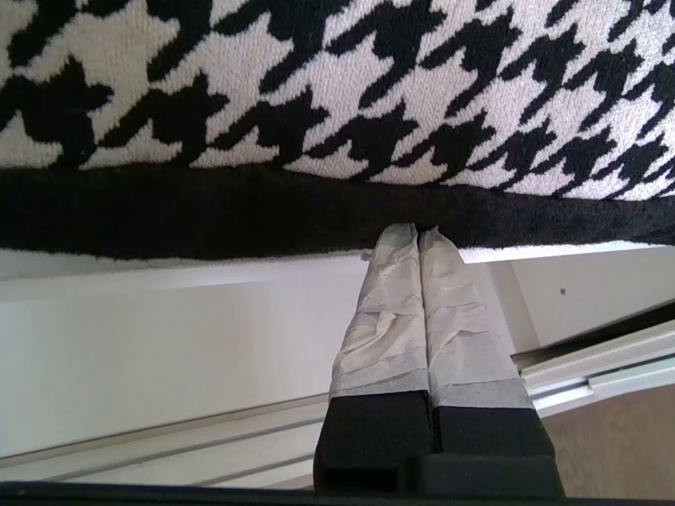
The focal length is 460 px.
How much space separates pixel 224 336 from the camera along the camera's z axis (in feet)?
1.994

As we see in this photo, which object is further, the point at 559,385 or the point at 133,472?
the point at 559,385

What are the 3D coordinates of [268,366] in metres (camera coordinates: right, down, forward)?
(-0.088, 0.150, 0.610)

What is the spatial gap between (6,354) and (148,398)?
15.0cm

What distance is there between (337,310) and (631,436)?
63.5 centimetres

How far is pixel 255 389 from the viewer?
591 millimetres

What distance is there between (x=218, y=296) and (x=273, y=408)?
165mm

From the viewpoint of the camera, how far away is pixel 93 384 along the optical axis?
1.745ft

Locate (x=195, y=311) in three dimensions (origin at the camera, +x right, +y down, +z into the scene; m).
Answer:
(-0.182, 0.076, 0.609)

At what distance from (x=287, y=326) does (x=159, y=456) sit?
0.716 ft

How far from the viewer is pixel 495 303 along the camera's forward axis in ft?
2.523

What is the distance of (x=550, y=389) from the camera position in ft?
2.441

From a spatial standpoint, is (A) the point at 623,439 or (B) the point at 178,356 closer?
(B) the point at 178,356

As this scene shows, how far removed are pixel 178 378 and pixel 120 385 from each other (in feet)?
0.206

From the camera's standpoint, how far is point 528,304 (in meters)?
0.774

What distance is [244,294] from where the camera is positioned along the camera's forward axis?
2.098 feet

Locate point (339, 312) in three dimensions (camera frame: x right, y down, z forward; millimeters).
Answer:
(6, 88, 681)

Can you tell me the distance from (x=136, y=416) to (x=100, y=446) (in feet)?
0.145

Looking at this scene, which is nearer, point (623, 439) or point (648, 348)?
point (648, 348)

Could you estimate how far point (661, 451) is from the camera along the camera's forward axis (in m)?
0.824

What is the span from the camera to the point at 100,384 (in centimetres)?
53.4
